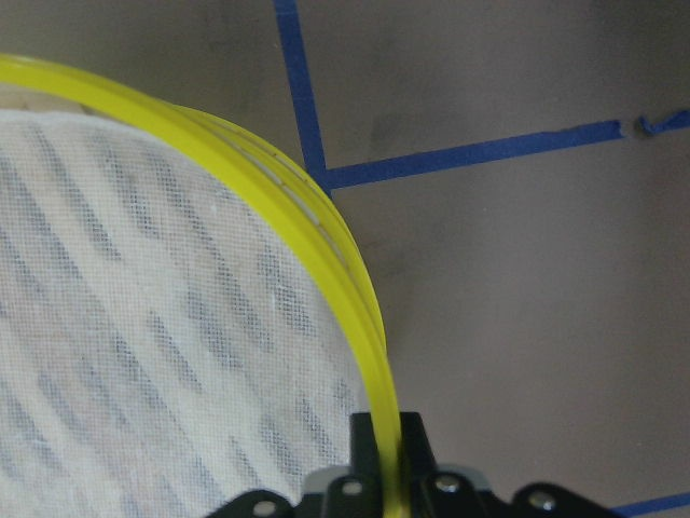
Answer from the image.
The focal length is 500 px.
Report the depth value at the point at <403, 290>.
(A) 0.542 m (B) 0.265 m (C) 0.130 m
(B) 0.265 m
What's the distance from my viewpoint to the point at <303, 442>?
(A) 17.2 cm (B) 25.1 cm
(A) 17.2 cm
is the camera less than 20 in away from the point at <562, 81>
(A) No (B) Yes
(B) Yes
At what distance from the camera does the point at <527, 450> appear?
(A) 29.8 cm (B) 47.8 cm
(A) 29.8 cm
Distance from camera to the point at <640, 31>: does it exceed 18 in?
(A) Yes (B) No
(B) No
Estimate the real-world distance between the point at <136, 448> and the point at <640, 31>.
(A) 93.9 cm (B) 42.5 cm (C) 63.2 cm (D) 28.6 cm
(D) 28.6 cm
